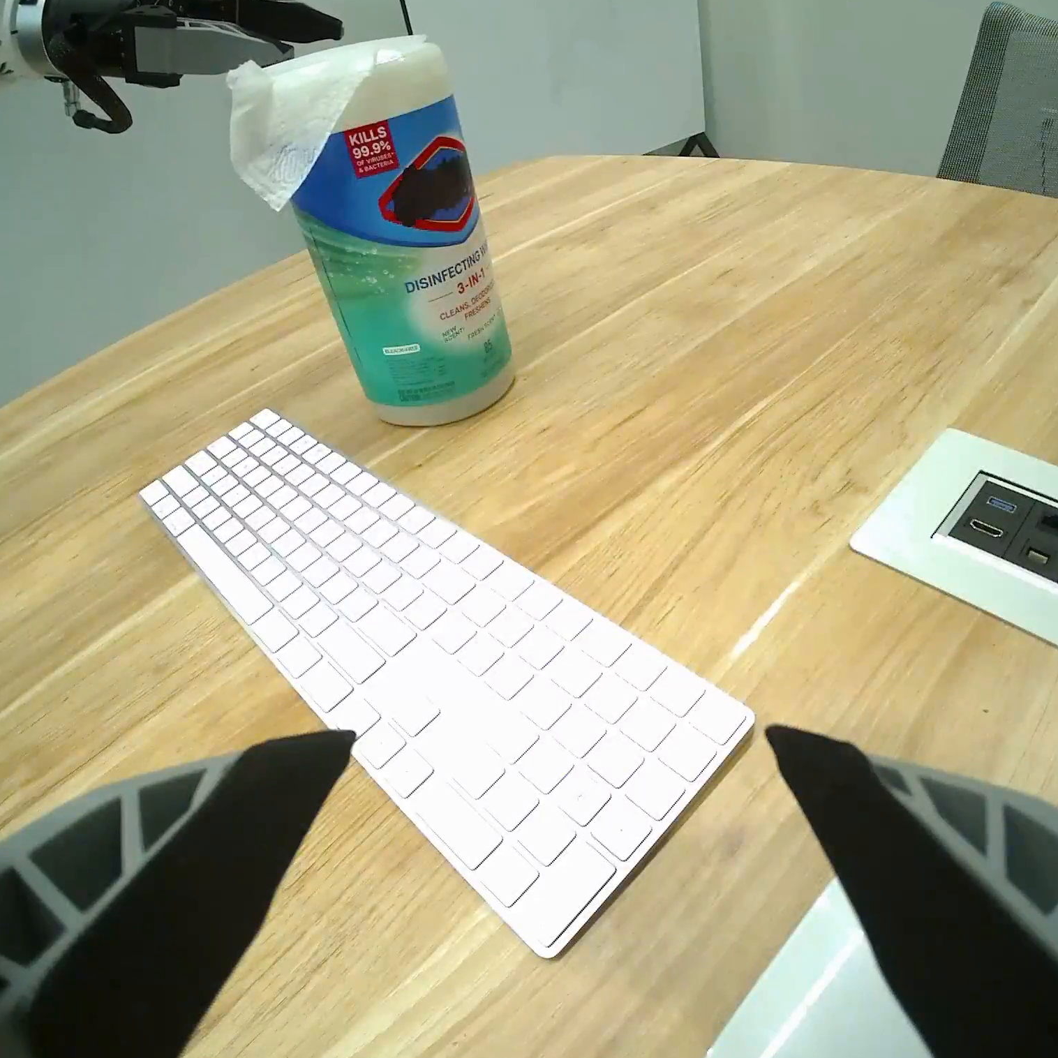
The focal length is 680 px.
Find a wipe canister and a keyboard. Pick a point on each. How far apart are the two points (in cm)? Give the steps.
Wipe canister: at (384, 195), depth ≈ 34.8 cm
Keyboard: at (533, 738), depth ≈ 26.3 cm
Gap across the image ≈ 27.7 cm
Depth gap = 34.8 - 26.3 = 8.5 cm
Straight-line distance = sqrt(gap across the image^2 + depth gap^2) = sqrt(27.7^2 + 8.5^2) = 29.0 cm
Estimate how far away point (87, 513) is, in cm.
45.3
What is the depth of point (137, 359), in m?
0.655
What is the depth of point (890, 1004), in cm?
17.0
